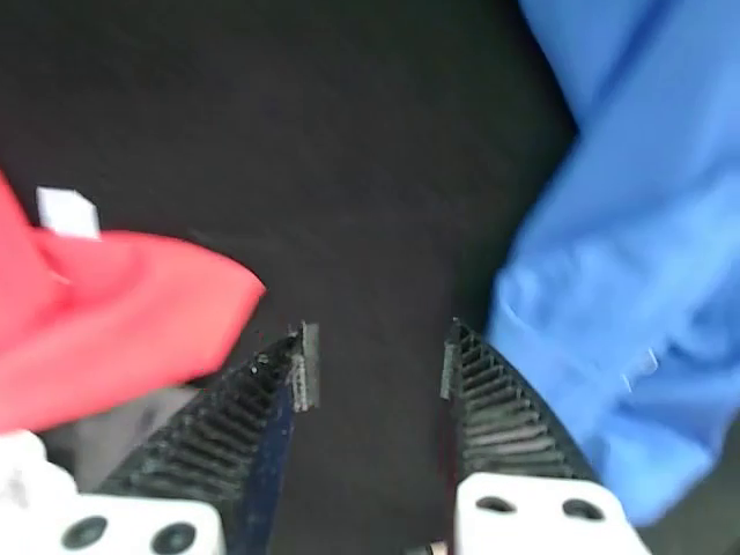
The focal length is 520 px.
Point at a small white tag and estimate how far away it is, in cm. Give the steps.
Location: (66, 211)
Edges: (39, 209), (97, 215)
Size in the image = √((97 − 39)² + (215 − 209)²) = 58 px
Physical size ≈ 2.1 cm
Depth = focal length × physical size ÷ size in the image = 520 × 2.1 ÷ 58 = 18.8 cm
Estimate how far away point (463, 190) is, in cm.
20.7
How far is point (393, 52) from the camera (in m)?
0.19
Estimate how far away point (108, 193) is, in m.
0.20
